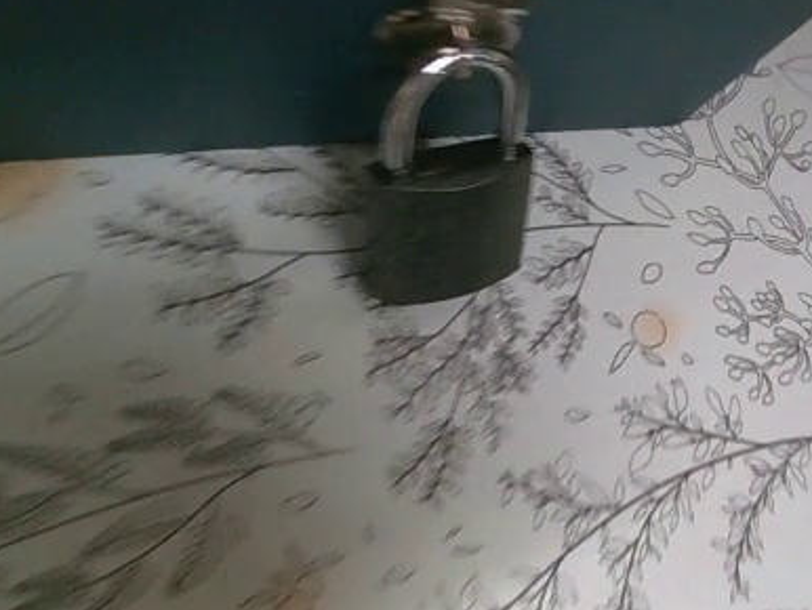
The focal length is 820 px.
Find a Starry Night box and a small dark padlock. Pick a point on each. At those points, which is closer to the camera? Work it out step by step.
Starry Night box: pixel (49, 3), depth ~ 10.2 cm
Small dark padlock: pixel (447, 207), depth ~ 14.7 cm
Depths: 10.2 < 14.7
Answer: Starry Night box
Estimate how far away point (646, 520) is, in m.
0.179
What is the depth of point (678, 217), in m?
0.198
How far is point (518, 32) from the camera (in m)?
0.135
